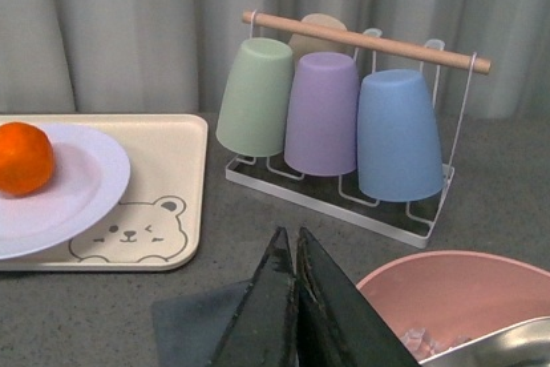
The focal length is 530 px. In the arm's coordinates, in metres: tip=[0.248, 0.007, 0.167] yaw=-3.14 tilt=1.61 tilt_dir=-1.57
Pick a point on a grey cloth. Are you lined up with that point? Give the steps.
Grey cloth: at (201, 327)
Where the gripper would land if lowered vertically: below the picture
Offset right in the picture ≈ -0.045 m
Offset up in the picture ≈ 0.225 m
Picture right, in the arm's axes = (cos(yaw), sin(yaw)) = (cos(-3.14), sin(-3.14)) = (-1.000, -0.002)
Picture up, in the arm's axes = (-sin(yaw), cos(yaw)) = (0.002, -1.000)
Move = offset right · picture right + offset up · picture up = -0.045 · (-1.000, -0.002) + 0.225 · (0.002, -1.000) = (0.045, -0.225) m
Goal = tip + move = (0.248, 0.007) + (0.045, -0.225) = (0.293, -0.218) m
Length of the move = √(0.045² + (-0.225)²) = 0.229 m
Lined up (within 0.02 m)? 0.229 ≥ 0.02, so no
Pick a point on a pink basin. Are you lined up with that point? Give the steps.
Pink basin: at (500, 299)
Where the gripper would land if lowered vertically: below the picture
Offset right in the picture ≈ 0.175 m
Offset up in the picture ≈ 0.198 m
Picture right, in the arm's axes = (cos(yaw), sin(yaw)) = (cos(-3.14), sin(-3.14)) = (-1.000, -0.002)
Picture up, in the arm's axes = (-sin(yaw), cos(yaw)) = (0.002, -1.000)
Move = offset right · picture right + offset up · picture up = 0.175 · (-1.000, -0.002) + 0.198 · (0.002, -1.000) = (-0.175, -0.198) m
Goal = tip + move = (0.248, 0.007) + (-0.175, -0.198) = (0.073, -0.191) m
Length of the move = √((-0.175)² + (-0.198)²) = 0.264 m
Lined up (within 0.02 m)? 0.264 ≥ 0.02, so no
